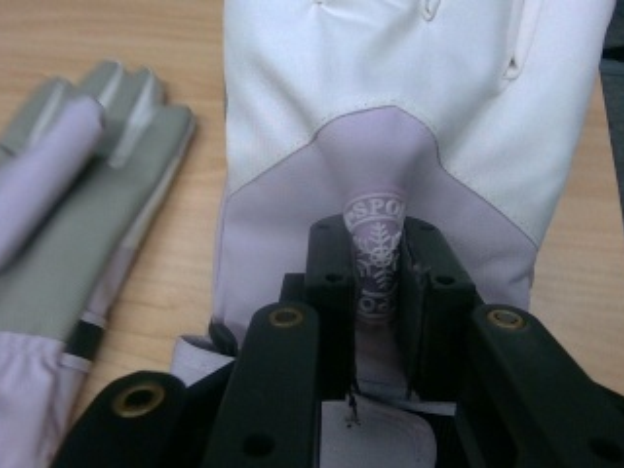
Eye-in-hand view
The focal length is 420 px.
Question: How far is the point at (439, 156) from where the picture was taken?
Answer: 10.6 cm.

Question: How much distance separates the camera from the point at (355, 59)?
Answer: 10.5 cm.

Question: I want to know how far the point at (217, 383) is from the point at (342, 88).
Answer: 7.2 cm.

Question: Distance between the point at (53, 389) and the point at (601, 330) please
Answer: 25.0 cm.

Question: ok so the point at (429, 153) and the point at (53, 389), which one is further away from the camera in this shot
Answer: The point at (53, 389).

